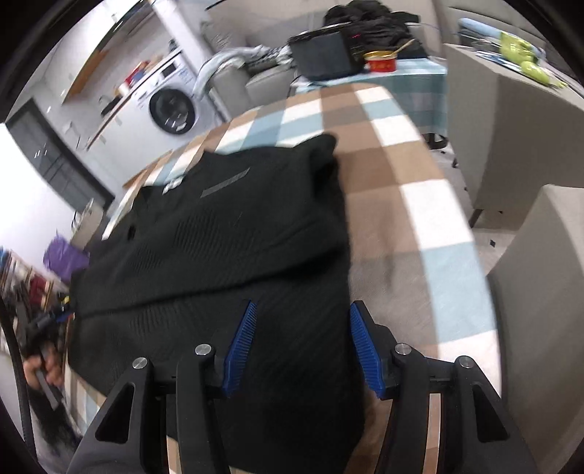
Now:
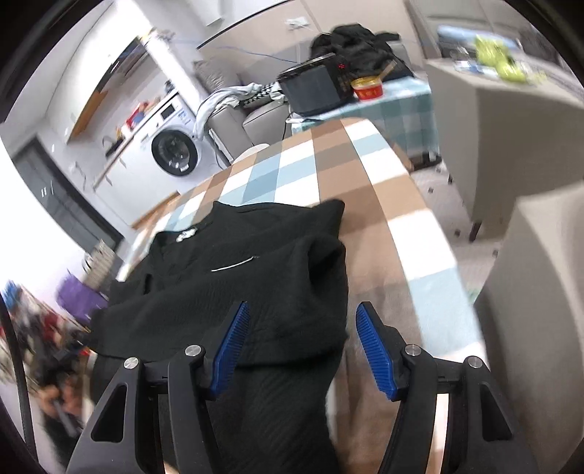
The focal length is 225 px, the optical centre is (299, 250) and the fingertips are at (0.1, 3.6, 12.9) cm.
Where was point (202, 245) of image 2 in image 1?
[189, 192]
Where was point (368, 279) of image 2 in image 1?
[376, 245]
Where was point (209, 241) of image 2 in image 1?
[197, 188]
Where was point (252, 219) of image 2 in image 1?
[244, 166]
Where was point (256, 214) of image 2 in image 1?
[249, 162]
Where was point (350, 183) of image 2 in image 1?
[358, 143]
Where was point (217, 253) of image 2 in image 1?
[205, 199]
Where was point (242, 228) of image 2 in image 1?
[234, 176]
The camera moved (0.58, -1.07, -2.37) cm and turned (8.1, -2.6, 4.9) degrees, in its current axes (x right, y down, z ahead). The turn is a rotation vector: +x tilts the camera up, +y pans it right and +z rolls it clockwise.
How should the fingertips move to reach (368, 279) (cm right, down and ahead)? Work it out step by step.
Match in image 1: (376, 245)
Lens distortion: small
With the camera's turn undone = (376, 245) rotated by (-8.1, 2.6, -4.9) degrees = (389, 270)
Disparity in x = 389 - 368 = 21 px
Pixels from centre = 389 - 299 = 90 px
Depth = (focal length * move right - pixels from centre * move ahead) / disparity = (225 * 0.58 - 90 * (-2.37)) / 21 = (130.5 - (-213.3)) / 21 = 343.8 / 21 = 16.4 cm
Right of the camera ≈ 5.2 cm
Down from the camera ≈ 2.2 cm
From the fingertips = (right, down, depth) - fingertips = (5.2, 2.2, 16.4) - (0.1, 3.6, 12.9) = (5.1, -1.4, 3.5) cm
Between the fingers? no
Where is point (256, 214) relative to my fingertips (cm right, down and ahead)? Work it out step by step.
Match in image 1: (249, 162)
Lens distortion: small
With the camera's turn undone = (249, 162) rotated by (-8.1, 2.6, -4.9) degrees = (256, 201)
Disparity in y = 201 - 214 = -13 px
Pixels from centre = 201 - 250 = -49 px
Depth = (focal length * move down - pixels from centre * move ahead) / disparity = (225 * (-1.07) - (-49) * (-2.37)) / (-13) = (-240.75 - 116.13) / (-13) = -356.88 / (-13) = 27.5 cm
Right of the camera ≈ -5.4 cm
Down from the camera ≈ -4.5 cm
From the fingertips = (right, down, depth) - fingertips = (-5.4, -4.5, 27.5) - (0.1, 3.6, 12.9) = (-5.5, -8.1, 14.6) cm
Between the fingers? no
